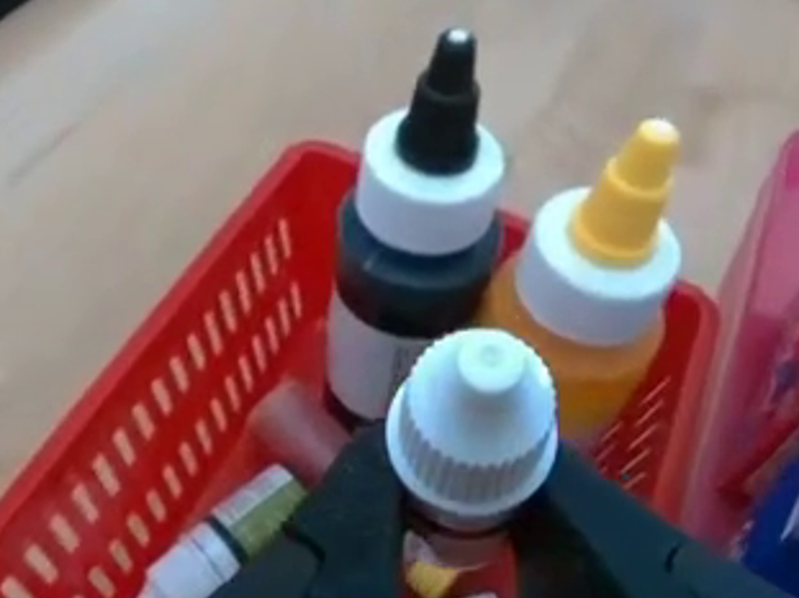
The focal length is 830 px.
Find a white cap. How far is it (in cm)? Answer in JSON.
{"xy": [474, 414], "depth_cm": 8.2}
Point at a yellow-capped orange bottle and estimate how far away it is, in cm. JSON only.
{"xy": [594, 268], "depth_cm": 14.3}
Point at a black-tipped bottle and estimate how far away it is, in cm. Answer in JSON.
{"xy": [422, 229], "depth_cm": 15.6}
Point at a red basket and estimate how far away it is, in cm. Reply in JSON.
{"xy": [132, 445], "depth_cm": 17.8}
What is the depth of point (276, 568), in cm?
6.8
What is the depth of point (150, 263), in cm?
25.7
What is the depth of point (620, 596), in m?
0.07
